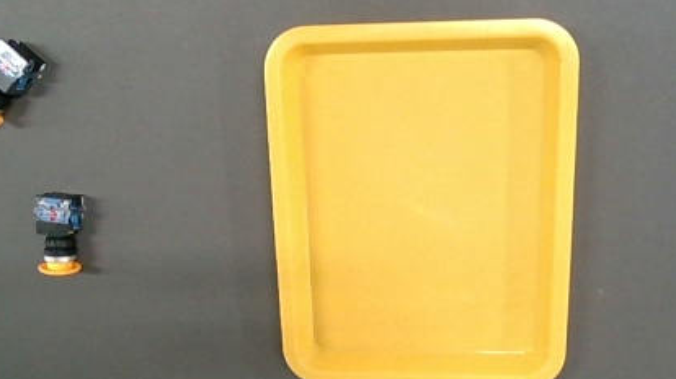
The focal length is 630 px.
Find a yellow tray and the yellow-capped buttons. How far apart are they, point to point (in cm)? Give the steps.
Yellow tray: pixel (423, 203), depth ≈ 58.7 cm
Yellow-capped buttons: pixel (2, 77), depth ≈ 57.9 cm
Gap across the image ≈ 40.6 cm
Depth gap = 58.7 - 57.9 = 0.8 cm
Straight-line distance = √(gap across the image² + depth gap²) = √(40.6² + 0.8²) = 40.6 cm
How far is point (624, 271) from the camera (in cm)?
58.3
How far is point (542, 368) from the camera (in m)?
0.589
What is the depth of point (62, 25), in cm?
58.8
